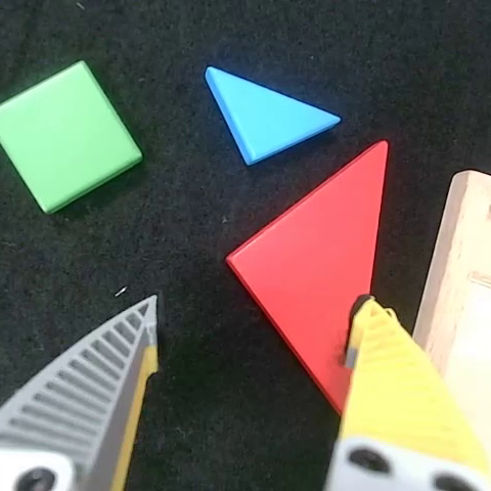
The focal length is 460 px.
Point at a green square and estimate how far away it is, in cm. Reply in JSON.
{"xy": [62, 136], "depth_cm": 14.3}
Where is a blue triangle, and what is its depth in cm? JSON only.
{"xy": [269, 115], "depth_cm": 15.2}
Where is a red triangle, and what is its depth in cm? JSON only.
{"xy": [321, 257], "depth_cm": 15.0}
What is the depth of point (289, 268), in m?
0.149
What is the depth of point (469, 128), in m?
0.169
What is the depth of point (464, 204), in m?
0.157
